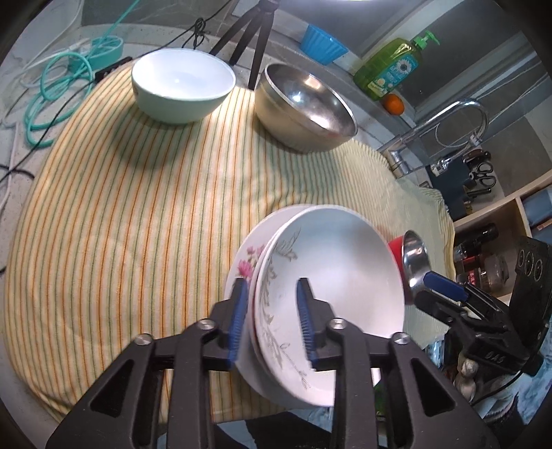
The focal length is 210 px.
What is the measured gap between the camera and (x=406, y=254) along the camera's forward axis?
284 millimetres

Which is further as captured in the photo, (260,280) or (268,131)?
(268,131)

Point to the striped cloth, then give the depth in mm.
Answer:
(137, 214), 152 mm

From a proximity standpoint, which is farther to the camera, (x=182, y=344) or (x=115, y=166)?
(x=115, y=166)

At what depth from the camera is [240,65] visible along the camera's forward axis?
35.0 cm

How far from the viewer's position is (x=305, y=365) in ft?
0.488

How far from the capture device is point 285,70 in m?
0.238

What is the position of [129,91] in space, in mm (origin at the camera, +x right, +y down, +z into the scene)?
(-175, -169, 174)

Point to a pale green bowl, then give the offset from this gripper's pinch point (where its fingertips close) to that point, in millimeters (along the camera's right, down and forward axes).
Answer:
(182, 90), offset (-100, -190, 54)

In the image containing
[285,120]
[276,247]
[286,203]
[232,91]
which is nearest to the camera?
[276,247]

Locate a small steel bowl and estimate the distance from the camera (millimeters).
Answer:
(416, 257), 283 millimeters

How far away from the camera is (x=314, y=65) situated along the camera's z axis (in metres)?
0.366

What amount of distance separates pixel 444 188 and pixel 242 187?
751 mm

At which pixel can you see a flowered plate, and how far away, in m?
(247, 262), 0.156 m

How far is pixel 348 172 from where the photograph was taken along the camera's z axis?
1.053 feet

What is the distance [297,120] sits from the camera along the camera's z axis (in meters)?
0.196

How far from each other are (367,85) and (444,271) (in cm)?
55.1

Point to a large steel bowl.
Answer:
(306,107)

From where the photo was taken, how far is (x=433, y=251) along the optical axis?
0.433 meters

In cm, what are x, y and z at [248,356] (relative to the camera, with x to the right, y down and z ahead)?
(-1.7, 8.9, 12.8)

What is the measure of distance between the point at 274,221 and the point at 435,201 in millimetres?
646

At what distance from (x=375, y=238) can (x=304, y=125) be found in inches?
5.55
